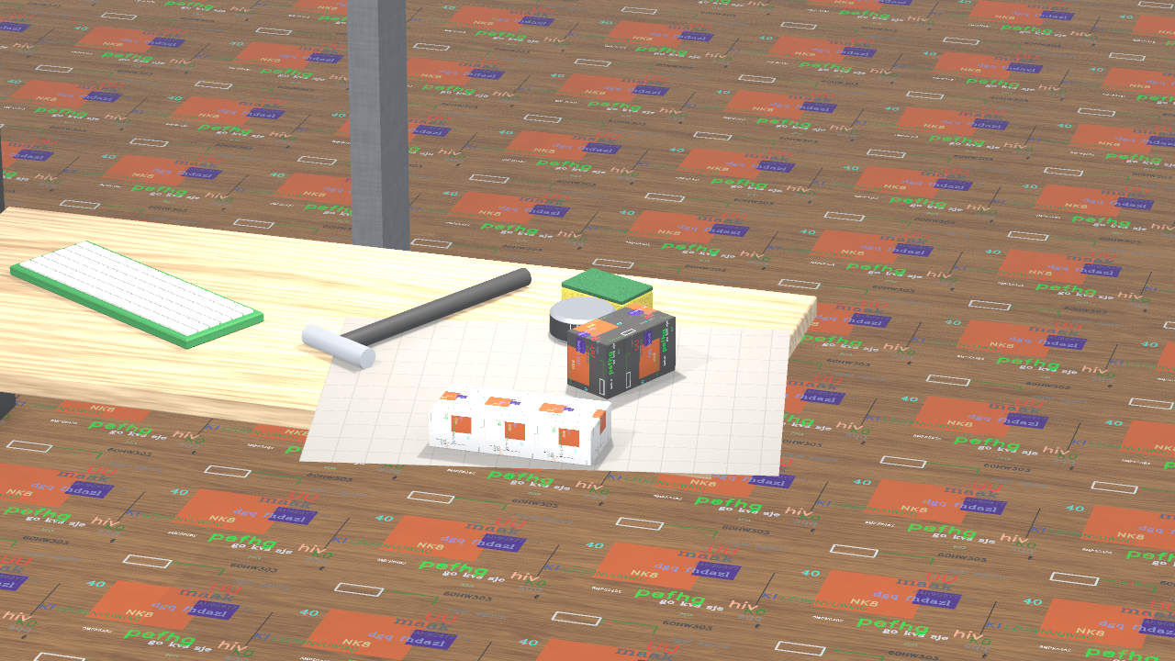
Of the two, the spot at pixel column 756, row 516 and the keyboard near column 137, row 294, which one is farther back? the spot at pixel column 756, row 516
What depth would a depth sensor at the camera report for the spot at pixel column 576, row 454? approx. 5.15 m
Which object has the greater depth, the spot at pixel column 666, row 276 or the hammer near column 408, row 319? the spot at pixel column 666, row 276
